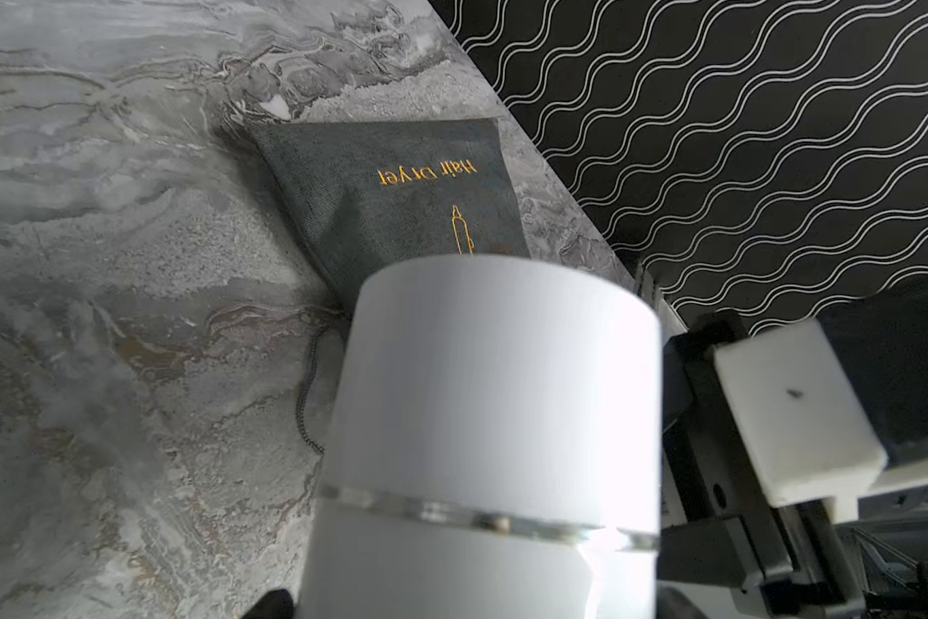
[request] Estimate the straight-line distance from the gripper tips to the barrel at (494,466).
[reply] Approx. 46 mm
